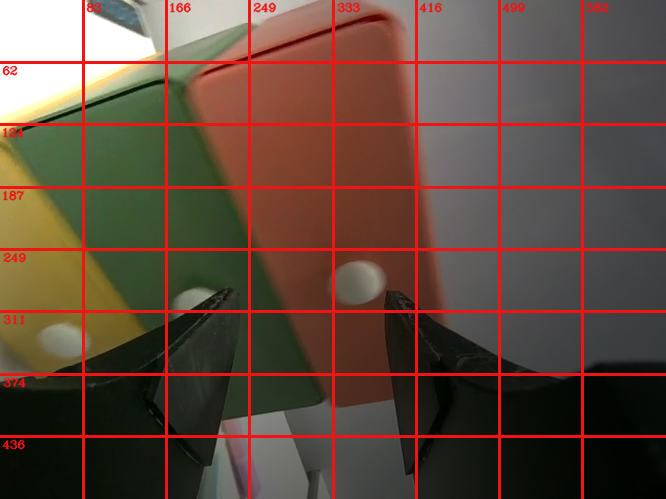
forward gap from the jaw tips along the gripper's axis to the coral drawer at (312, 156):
4.6 cm.
